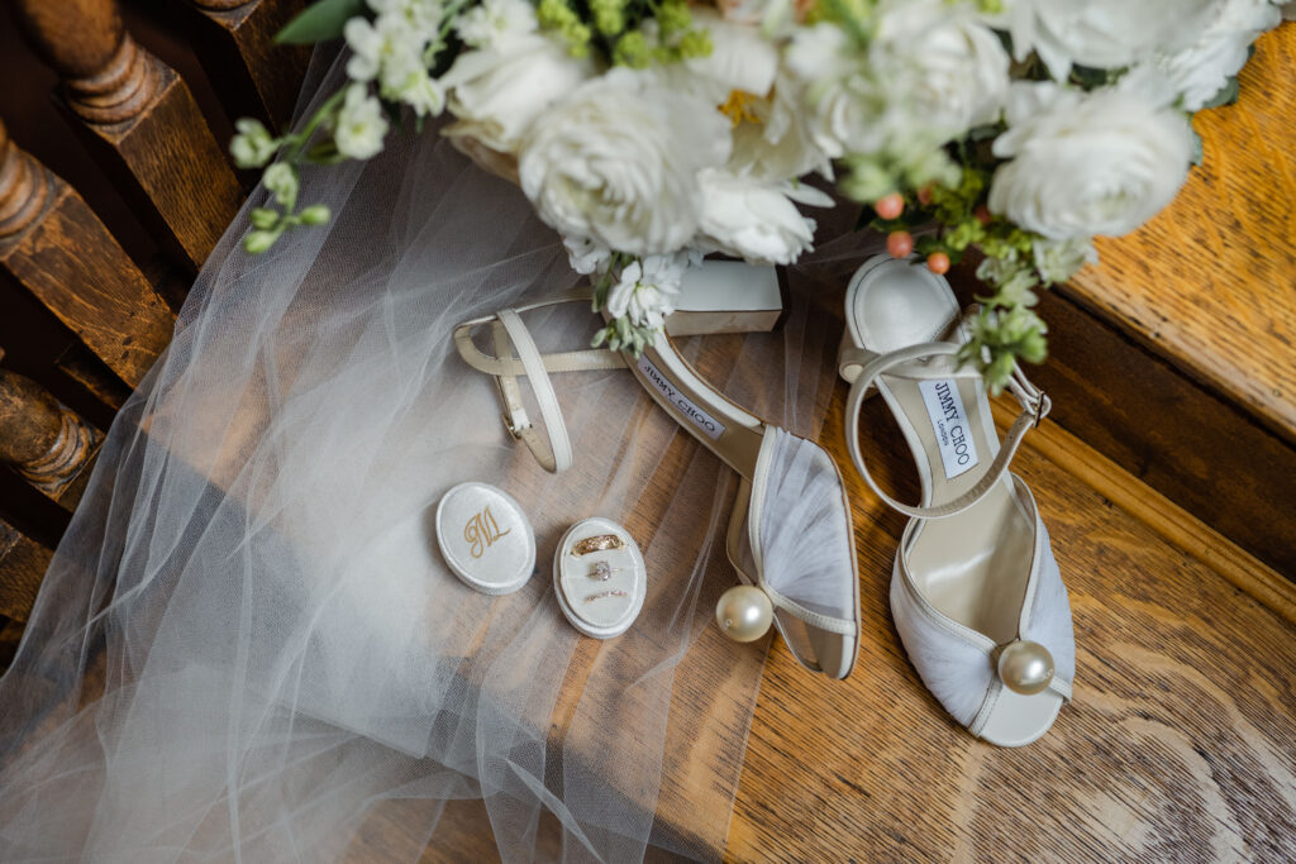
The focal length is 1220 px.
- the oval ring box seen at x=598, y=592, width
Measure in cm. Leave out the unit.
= 4.3
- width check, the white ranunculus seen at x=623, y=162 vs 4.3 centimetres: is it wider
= Yes
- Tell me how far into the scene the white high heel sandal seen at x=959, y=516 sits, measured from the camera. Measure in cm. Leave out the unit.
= 60.6
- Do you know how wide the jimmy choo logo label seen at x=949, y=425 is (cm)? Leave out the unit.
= 1.8
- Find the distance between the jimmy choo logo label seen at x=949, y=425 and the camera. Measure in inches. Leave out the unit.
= 24.1
